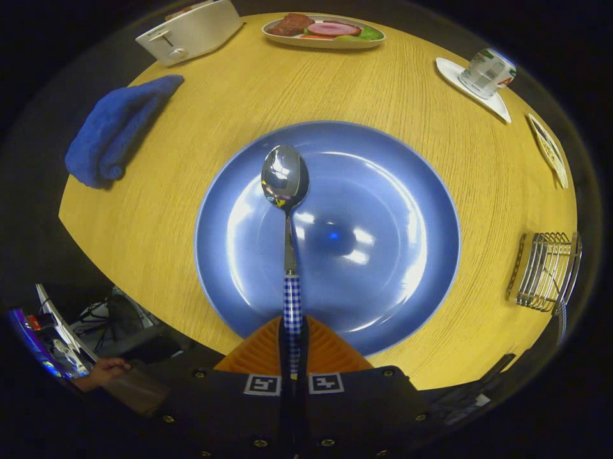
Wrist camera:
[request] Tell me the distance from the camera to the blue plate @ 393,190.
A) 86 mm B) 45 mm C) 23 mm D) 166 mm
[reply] D)
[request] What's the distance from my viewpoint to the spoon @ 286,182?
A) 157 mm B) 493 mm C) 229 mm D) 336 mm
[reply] A)
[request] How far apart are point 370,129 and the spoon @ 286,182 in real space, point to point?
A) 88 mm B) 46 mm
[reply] A)
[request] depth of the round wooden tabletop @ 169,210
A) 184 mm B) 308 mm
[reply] A)
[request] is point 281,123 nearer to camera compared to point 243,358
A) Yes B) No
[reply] B)
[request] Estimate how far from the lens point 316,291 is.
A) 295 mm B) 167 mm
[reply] B)
